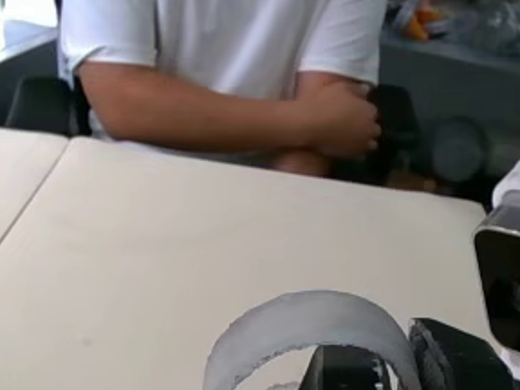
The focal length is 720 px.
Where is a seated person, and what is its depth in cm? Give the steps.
Location: (232, 8)
Edges: (60, 11), (383, 16)
Size in the image = √((383 − 60)² + (16 − 11)²) = 323 px
True size ≈ 39.0 cm
Depth = focal length × true size / size in the image = 720 × 39.0 / 323 = 86.9 cm
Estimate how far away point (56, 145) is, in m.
0.629
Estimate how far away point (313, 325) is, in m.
0.088
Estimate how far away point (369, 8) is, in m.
0.884
